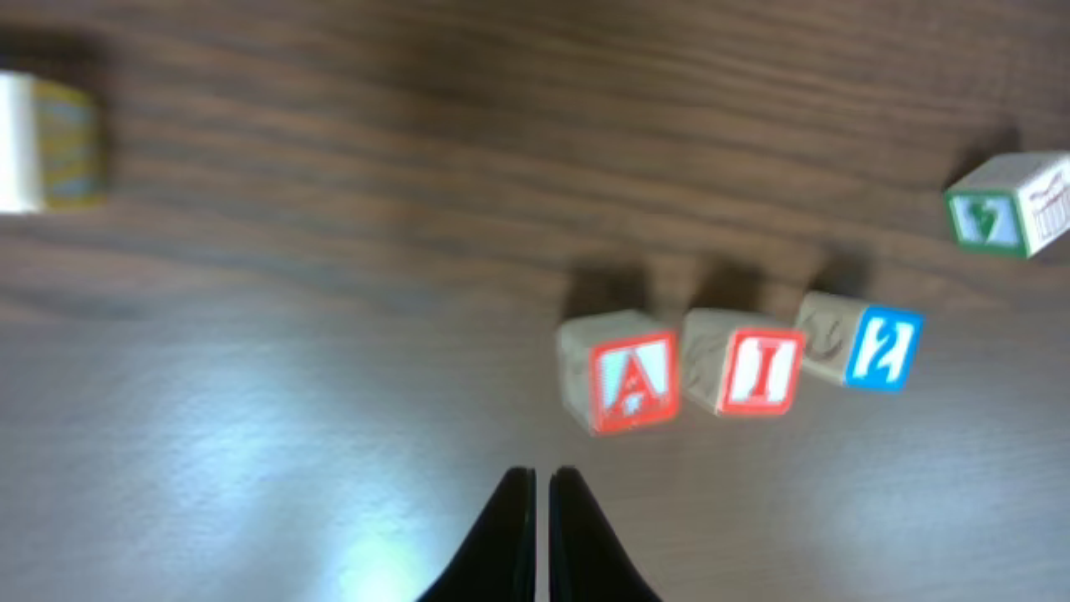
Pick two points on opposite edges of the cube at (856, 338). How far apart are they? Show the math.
Physical size ~ 3.0 cm
Edge pixels: (846, 384), (864, 303)
Size in pixels = sqrt((864 - 846)**2 + (384 - 303)**2) = 83 px
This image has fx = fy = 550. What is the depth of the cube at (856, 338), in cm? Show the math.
Distance = focal length * physical size / size in pixels = 550 * 3.0 / 83 = 19.9 cm
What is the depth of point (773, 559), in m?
0.246
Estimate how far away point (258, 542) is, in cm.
17.9
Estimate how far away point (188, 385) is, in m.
0.163
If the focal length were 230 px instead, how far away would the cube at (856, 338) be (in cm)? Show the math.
Distance = focal length * physical size / size in pixels = 230 * 3.0 / 83 = 8.3 cm
